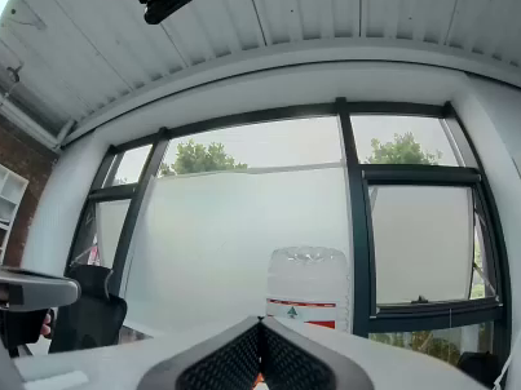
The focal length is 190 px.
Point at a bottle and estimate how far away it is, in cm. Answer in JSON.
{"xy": [308, 289], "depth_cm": 47.3}
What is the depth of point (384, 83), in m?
1.100
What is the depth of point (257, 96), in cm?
136.7
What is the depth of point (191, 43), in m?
1.157
